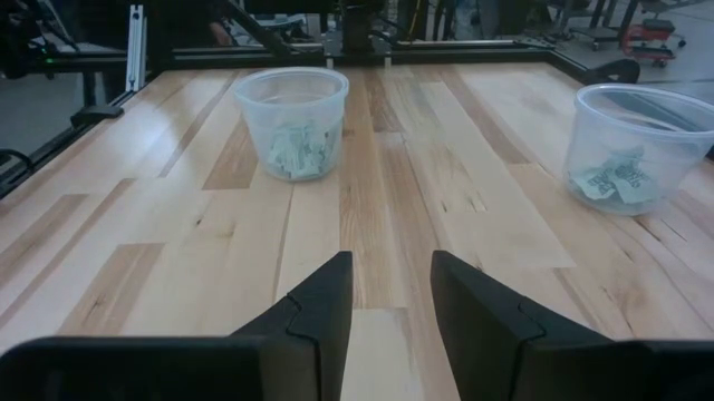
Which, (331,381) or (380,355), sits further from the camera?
(380,355)

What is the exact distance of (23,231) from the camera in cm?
30.2

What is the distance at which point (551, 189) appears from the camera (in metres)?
0.35

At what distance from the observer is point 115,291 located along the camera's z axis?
0.821ft

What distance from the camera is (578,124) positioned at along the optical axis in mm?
289

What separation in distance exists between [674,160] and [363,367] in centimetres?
26.8

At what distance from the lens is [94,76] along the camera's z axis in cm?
67.4

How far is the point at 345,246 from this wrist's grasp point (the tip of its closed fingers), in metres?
0.18

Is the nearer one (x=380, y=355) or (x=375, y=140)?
(x=380, y=355)

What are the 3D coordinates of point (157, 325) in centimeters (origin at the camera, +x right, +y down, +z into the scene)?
(-12.8, 7.9, 22.8)

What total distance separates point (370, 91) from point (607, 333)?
1.473ft

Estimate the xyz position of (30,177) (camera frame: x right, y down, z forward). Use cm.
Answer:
(-34.3, -2.5, 37.4)

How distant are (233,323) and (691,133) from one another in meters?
0.34

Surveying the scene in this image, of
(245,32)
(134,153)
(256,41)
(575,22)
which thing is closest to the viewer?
(134,153)

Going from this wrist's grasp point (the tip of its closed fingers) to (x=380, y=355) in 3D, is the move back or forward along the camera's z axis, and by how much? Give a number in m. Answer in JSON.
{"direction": "forward", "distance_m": 0.103}

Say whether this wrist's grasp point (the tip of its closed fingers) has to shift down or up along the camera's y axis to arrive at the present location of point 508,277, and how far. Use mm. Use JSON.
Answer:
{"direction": "down", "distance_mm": 37}

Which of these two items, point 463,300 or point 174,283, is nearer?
point 463,300

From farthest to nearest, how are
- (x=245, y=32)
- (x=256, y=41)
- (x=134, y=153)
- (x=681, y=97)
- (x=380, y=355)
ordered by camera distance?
(x=256, y=41)
(x=245, y=32)
(x=134, y=153)
(x=681, y=97)
(x=380, y=355)

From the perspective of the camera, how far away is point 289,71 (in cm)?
34.9

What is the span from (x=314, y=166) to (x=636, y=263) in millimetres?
272

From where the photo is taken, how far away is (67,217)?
0.32 meters

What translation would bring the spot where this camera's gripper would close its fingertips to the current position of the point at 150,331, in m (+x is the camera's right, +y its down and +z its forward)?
(-0.141, 0.063, 0.115)

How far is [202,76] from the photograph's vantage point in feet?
2.12

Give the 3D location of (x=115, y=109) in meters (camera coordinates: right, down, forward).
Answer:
(-0.344, -0.130, 0.506)

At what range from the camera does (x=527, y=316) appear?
0.216 ft

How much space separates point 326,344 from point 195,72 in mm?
713

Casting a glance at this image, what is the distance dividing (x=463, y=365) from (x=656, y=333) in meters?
0.22
